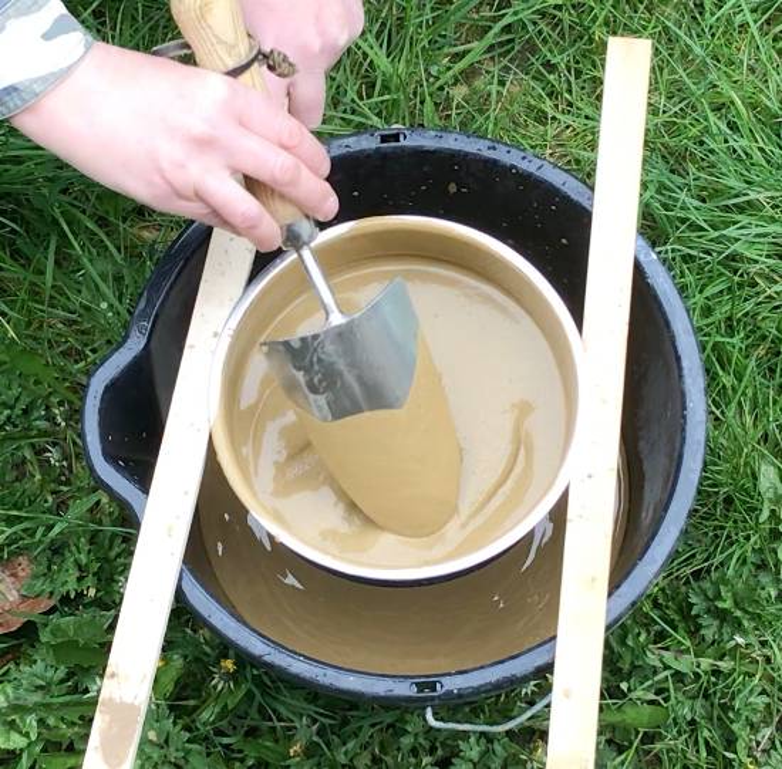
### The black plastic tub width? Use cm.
33.0 centimeters.

